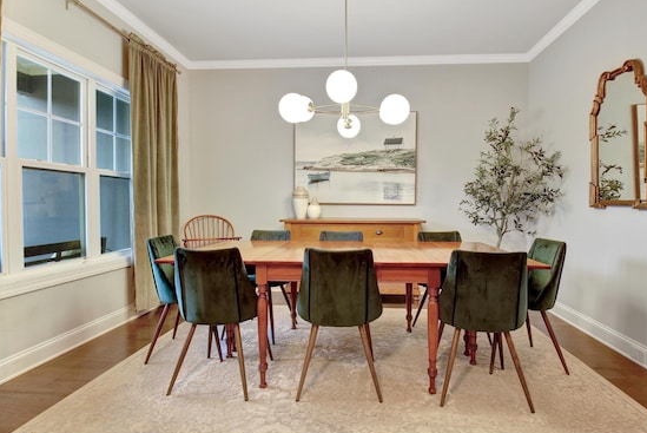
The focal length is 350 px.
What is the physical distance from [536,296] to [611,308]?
36.4 inches

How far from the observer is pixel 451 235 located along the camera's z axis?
3077 millimetres

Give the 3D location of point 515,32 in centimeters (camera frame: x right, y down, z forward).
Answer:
(192, -184, 336)

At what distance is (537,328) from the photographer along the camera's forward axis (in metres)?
2.95

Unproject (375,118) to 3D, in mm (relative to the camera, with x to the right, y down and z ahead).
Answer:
(621, -1160, 4070)

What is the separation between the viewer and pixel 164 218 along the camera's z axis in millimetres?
3539

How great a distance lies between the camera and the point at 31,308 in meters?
2.38

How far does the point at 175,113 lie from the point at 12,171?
70.3 inches

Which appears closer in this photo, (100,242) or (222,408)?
(222,408)

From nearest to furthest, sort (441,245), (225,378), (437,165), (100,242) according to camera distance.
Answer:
1. (225,378)
2. (441,245)
3. (100,242)
4. (437,165)

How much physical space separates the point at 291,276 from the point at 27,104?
7.13 feet

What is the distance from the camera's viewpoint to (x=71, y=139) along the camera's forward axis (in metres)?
2.83

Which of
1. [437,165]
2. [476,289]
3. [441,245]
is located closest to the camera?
[476,289]

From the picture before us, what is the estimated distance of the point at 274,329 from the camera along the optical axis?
2.91 meters

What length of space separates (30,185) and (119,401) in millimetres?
1612

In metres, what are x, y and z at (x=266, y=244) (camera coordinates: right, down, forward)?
(-0.44, 0.22, 2.76)

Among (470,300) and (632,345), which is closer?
(470,300)

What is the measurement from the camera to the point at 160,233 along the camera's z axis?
3521 mm

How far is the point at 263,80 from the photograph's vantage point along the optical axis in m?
4.24

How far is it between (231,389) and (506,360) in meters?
1.82

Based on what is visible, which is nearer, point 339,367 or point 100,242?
point 339,367

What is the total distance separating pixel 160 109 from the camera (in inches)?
139

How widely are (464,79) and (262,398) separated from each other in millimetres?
3858
